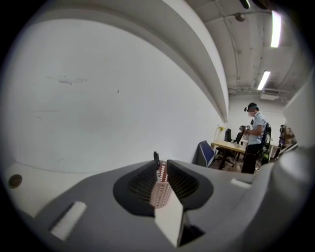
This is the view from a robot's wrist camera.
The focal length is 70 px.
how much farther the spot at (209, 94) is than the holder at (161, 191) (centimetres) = 69.2
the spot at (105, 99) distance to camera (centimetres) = 19.7
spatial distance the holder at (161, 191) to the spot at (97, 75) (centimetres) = 36.0
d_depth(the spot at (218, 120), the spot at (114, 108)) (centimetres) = 120.0
